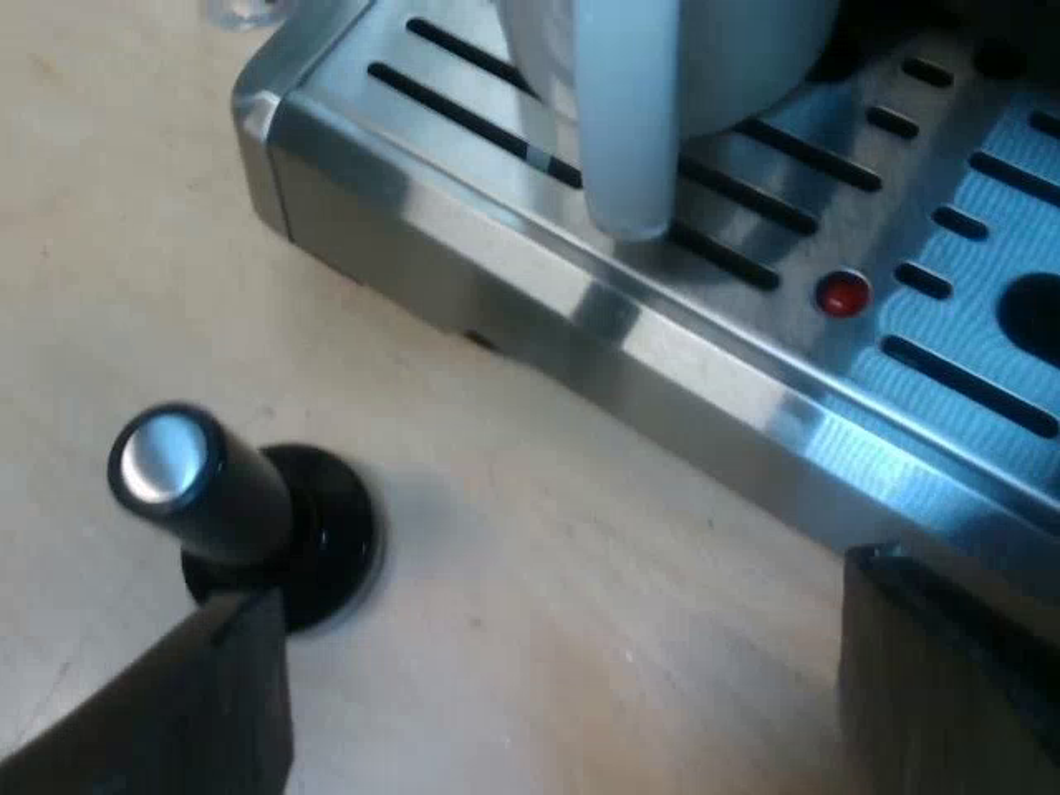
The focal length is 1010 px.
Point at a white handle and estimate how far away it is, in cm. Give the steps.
Pixel: (626, 40)
Edges: (578, 120), (678, 120)
Apparent size = 678 − 578 = 100 px
Real size ≈ 1.6 cm
Distance = focal length × real size ÷ apparent size = 1010 × 1.6 ÷ 100 = 16.2 cm
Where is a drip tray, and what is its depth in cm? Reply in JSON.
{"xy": [833, 335], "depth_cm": 20.6}
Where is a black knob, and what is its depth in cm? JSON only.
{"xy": [274, 517], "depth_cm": 23.0}
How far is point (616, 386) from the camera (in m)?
0.233
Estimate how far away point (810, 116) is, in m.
0.225
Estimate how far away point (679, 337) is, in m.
0.213
